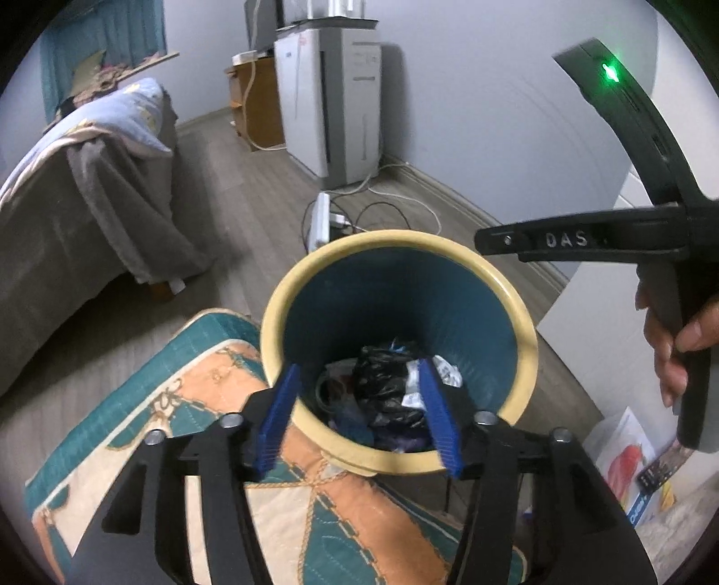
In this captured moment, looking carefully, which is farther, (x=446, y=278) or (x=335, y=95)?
(x=335, y=95)

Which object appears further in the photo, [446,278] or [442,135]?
[442,135]

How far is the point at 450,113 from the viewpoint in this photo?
61.4cm

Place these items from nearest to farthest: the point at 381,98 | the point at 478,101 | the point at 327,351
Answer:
the point at 327,351, the point at 478,101, the point at 381,98

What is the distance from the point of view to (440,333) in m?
0.388

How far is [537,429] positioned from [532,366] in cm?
31.7

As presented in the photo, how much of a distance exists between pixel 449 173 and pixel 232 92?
4.303 feet

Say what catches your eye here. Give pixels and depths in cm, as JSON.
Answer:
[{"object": "bin", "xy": [500, 281], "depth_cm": 27.1}]

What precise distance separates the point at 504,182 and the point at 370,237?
501mm

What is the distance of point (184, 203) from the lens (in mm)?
915

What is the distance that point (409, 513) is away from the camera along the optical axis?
16.9cm

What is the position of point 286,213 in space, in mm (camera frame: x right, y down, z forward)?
(-228, -258, 813)

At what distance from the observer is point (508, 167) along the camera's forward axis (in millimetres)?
555

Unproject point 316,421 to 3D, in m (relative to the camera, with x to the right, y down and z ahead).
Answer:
(-0.031, 0.090, 0.184)

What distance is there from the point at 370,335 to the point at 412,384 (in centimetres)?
10.6

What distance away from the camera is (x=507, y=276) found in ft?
2.086

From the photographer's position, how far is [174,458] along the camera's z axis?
5.7 cm

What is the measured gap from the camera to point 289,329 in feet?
0.847
